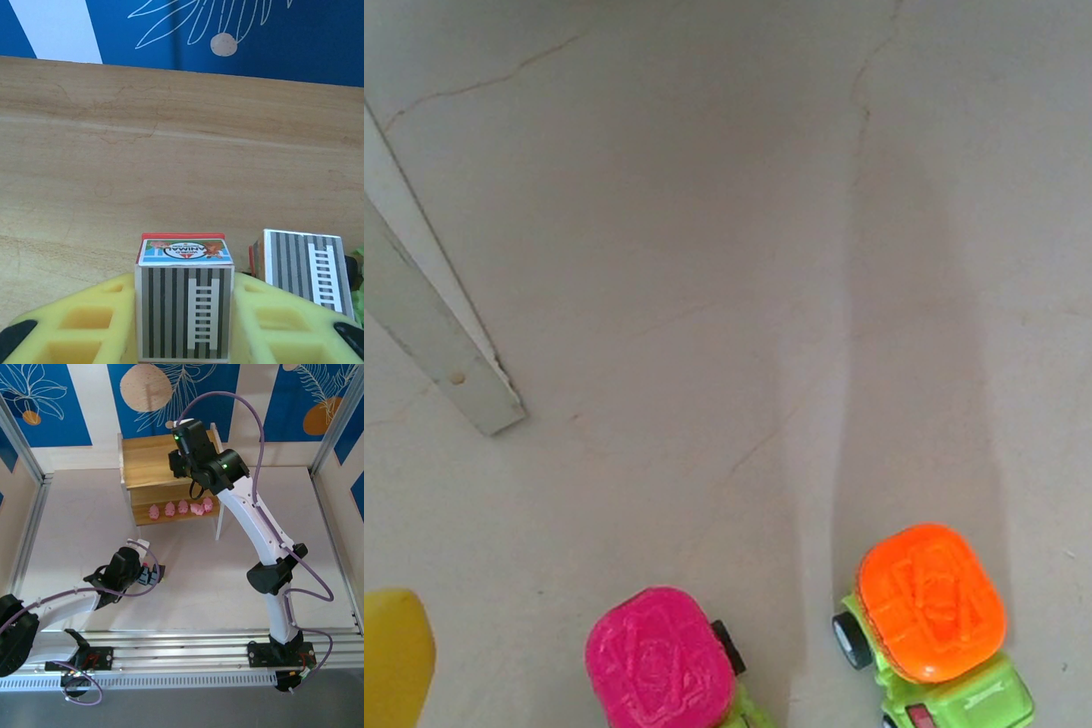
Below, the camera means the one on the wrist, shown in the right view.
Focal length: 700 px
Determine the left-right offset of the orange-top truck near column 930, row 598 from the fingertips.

Right by 3.1 centimetres

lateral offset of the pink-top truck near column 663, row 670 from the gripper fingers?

Left by 2.1 centimetres

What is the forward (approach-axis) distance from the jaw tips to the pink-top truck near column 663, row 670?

2.4 centimetres

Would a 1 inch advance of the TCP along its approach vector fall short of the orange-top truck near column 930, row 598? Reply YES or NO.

YES

